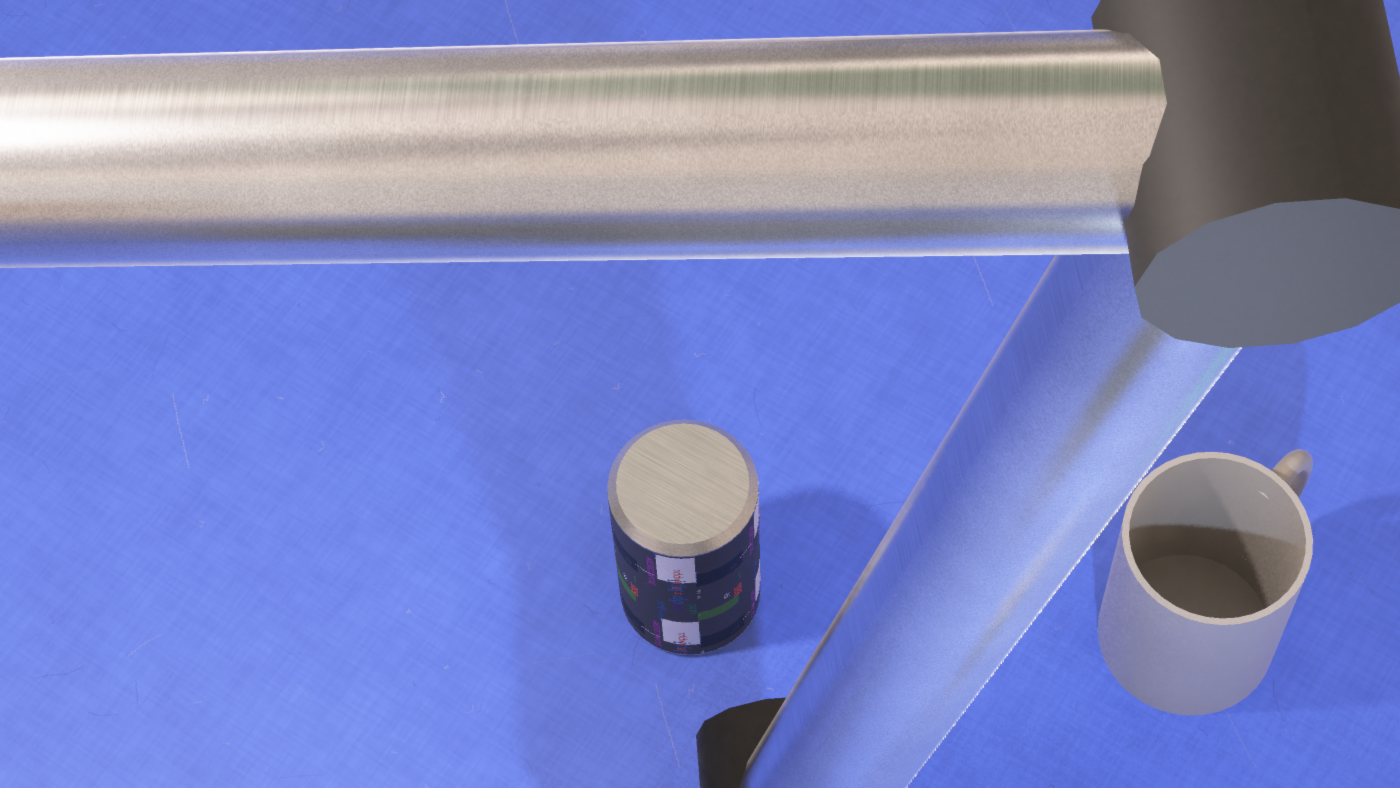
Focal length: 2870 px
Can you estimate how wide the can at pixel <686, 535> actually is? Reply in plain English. The span of the can at pixel <686, 535> from edge to edge is 0.06 m.
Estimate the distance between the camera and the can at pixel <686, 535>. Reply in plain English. The can at pixel <686, 535> has a depth from the camera of 1.24 m.
